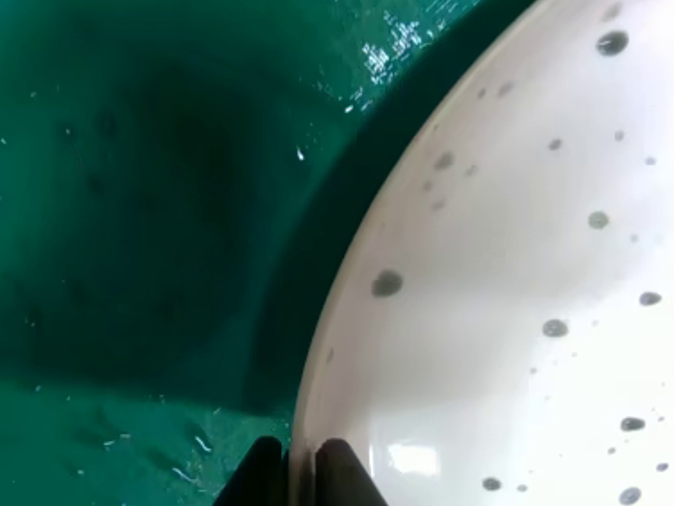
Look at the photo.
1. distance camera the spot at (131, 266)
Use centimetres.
Approximately 9.7 cm
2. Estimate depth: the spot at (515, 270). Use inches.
Approximately 4.0 in
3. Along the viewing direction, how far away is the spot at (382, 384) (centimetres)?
Approximately 10.2 cm
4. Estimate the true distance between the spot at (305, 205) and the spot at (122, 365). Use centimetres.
Approximately 4.3 cm
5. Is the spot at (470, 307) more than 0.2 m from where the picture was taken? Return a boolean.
False
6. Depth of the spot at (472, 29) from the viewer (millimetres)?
Approximately 94 mm
